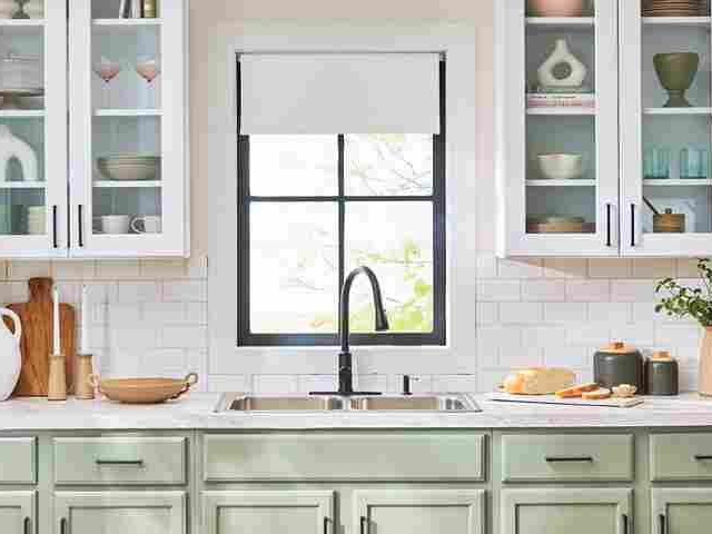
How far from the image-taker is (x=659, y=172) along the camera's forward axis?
4025 millimetres

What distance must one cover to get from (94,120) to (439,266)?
137cm

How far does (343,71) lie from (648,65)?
1074mm

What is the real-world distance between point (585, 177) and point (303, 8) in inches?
47.0

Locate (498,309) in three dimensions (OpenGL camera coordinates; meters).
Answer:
(0.53, -0.16, -4.30)

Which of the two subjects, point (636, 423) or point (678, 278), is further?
point (678, 278)

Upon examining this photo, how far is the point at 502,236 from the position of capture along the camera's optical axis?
4.08 m

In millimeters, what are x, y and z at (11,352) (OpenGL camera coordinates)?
(-1179, -292, -3982)

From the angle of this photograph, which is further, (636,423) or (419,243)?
(419,243)

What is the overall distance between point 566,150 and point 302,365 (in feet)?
4.02

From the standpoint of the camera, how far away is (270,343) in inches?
171

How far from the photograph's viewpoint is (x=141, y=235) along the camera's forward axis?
396 centimetres

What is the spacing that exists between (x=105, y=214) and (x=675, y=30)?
2063 mm

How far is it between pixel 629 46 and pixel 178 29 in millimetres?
1537

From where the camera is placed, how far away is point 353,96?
13.9ft

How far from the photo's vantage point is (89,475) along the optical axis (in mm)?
3627

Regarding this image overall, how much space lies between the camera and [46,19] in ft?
12.9

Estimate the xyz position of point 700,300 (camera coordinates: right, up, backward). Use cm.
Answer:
(121, -12, -411)

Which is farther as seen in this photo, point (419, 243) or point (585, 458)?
point (419, 243)

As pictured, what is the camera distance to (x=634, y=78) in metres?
3.99

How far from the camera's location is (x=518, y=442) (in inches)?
144
